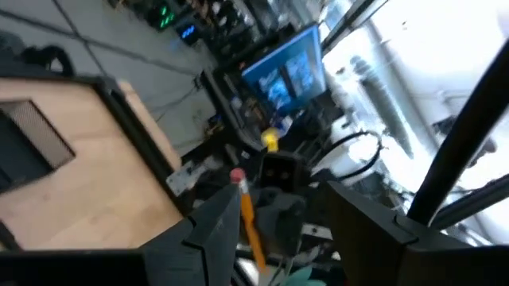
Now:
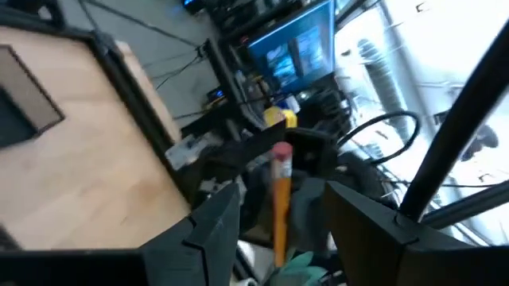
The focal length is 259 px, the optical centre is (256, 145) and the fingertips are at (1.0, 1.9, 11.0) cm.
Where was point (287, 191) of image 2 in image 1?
[250, 207]
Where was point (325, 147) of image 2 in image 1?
[297, 166]
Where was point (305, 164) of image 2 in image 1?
[279, 182]
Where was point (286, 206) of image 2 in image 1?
[253, 218]
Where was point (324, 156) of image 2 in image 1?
[296, 175]
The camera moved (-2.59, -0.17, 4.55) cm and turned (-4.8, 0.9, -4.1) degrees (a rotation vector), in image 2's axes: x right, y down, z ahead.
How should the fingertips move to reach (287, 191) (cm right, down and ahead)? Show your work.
Match in image 1: (250, 207)
Lens distortion: small
Corrected for the turn = (250, 207) rotated by (4.8, -0.9, 4.1) degrees = (242, 184)
Shift in x = 242 - 287 = -45 px
Pixels from centre = 242 - 256 = -14 px
Depth = (focal length · move right - pixels from centre · move ahead) / shift = (259 · (-2.59) - (-14) · 4.55) / (-45) = (-670.81 - (-63.7)) / (-45) = -607.11 / (-45) = 13.5 cm
Right of the camera = (x - centre x) · depth / focal length = (287 - 256) · 13.5 / 259 = 1.6 cm
Down from the camera = (y - centre y) · depth / focal length = (191 - 145) · 13.5 / 259 = 2.4 cm
From the fingertips = (right, down, depth) - fingertips = (1.6, 2.4, 13.5) - (1.0, 1.9, 11.0) = (0.6, 0.5, 2.5) cm
If I closed now, would that point be between the fingertips? no
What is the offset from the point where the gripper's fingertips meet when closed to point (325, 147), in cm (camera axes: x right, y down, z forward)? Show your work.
Match in image 1: (297, 166)
Lens distortion: small
Corrected for the turn = (297, 166) rotated by (4.8, -0.9, 4.1) degrees = (292, 147)
Shift in x = 292 - 325 = -33 px
Pixels from centre = 292 - 256 = 36 px
Depth = (focal length · move right - pixels from centre · move ahead) / shift = (259 · (-2.59) - 36 · 4.55) / (-33) = (-670.81 - 163.8) / (-33) = -834.61 / (-33) = 25.3 cm
Right of the camera = (x - centre x) · depth / focal length = (325 - 256) · 25.3 / 259 = 6.7 cm
Down from the camera = (y - centre y) · depth / focal length = (147 - 145) · 25.3 / 259 = 0.2 cm
From the fingertips = (right, down, depth) - fingertips = (6.7, 0.2, 25.3) - (1.0, 1.9, 11.0) = (5.7, -1.7, 14.3) cm
If I closed now, would that point be between the fingertips? no
